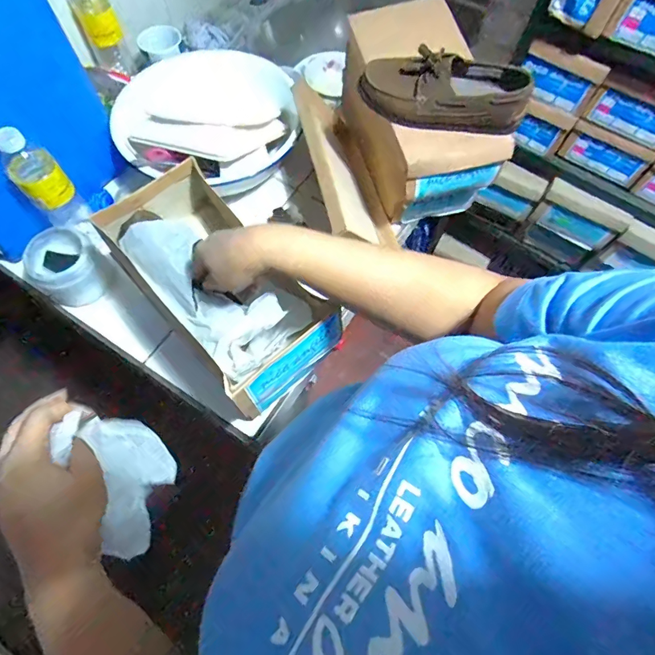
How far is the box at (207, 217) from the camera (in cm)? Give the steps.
Edges: (147, 183), (304, 377)
Actual size across the view ~ 30.3 cm
Apparent size = sqrt((304 - 147)**2 + (377 - 183)**2) = 250 px
Focal length ~ 420 px
Distance = focal length * actual size / apparent size = 420 * 30.3 / 250 = 50.9 cm
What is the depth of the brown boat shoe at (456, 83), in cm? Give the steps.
Edges: (362, 72), (525, 111)
Actual size across the view ~ 22.4 cm
Apparent size = sqrt((525 - 362)**2 + (111 - 72)**2) = 168 px
Distance = focal length * actual size / apparent size = 420 * 22.4 / 168 = 56.0 cm
